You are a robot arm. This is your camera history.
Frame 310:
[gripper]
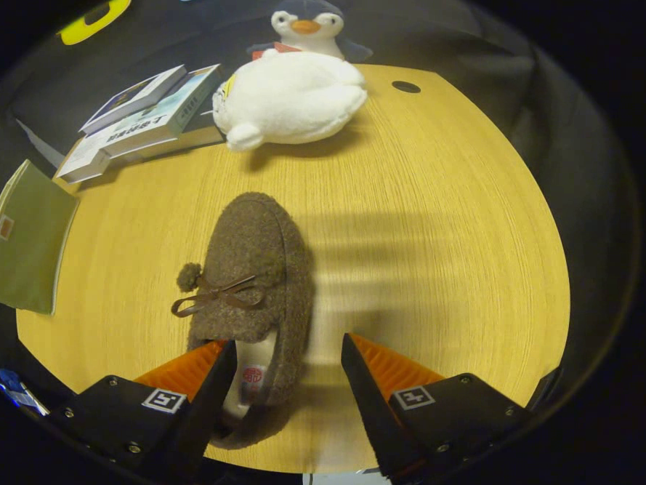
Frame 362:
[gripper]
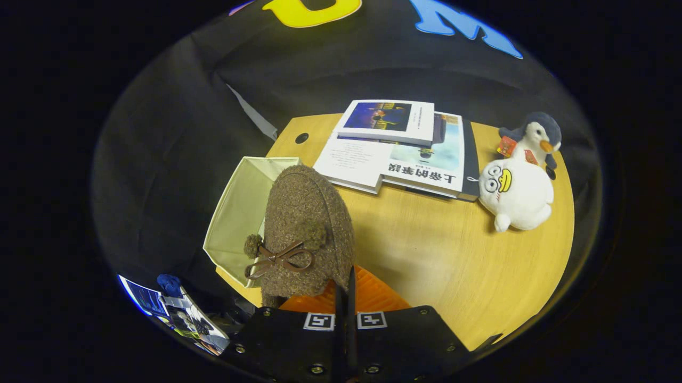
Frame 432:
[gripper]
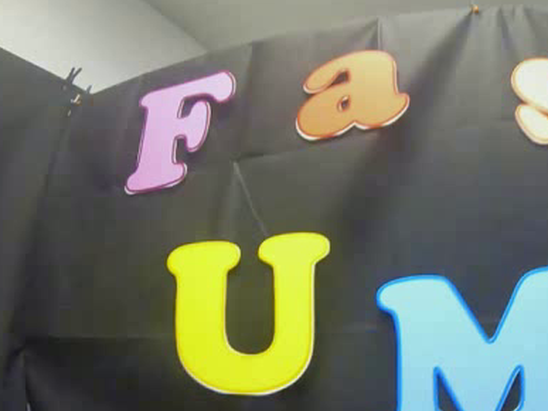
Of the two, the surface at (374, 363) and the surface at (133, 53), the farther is the surface at (133, 53).
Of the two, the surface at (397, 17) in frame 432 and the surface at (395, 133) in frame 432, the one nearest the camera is the surface at (395, 133) in frame 432.
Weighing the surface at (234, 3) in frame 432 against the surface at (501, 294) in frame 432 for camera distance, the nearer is the surface at (501, 294) in frame 432.
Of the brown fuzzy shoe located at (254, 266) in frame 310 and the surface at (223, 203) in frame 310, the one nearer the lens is the brown fuzzy shoe located at (254, 266) in frame 310.
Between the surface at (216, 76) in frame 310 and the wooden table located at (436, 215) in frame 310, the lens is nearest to the wooden table located at (436, 215) in frame 310.
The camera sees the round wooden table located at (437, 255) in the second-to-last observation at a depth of 30.3 cm.
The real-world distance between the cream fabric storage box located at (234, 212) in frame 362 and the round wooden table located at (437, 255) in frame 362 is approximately 47.3 cm.
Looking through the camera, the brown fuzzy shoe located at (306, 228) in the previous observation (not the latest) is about 11.5 cm away.
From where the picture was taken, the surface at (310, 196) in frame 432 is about 88.1 cm away.
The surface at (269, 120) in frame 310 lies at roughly 21.1 cm from the camera.
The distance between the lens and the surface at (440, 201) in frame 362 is 34.9 cm.
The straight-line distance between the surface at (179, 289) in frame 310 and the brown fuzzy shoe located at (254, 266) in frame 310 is 12.9 cm.
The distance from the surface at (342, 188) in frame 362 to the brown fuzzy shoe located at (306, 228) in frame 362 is 32.4 cm.
